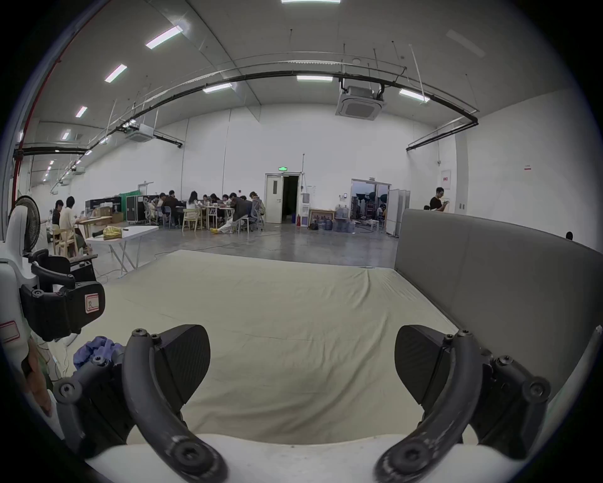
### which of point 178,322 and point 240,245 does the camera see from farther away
point 240,245

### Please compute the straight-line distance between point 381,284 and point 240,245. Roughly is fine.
roughly 3.3 m

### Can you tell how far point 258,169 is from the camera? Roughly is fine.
roughly 6.8 m

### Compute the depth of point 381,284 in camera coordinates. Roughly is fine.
roughly 1.1 m

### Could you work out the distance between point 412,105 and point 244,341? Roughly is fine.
roughly 8.1 m

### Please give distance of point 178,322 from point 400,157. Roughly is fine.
roughly 8.3 m

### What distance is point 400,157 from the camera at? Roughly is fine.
roughly 6.3 m

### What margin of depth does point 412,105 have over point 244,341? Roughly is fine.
roughly 4.0 m

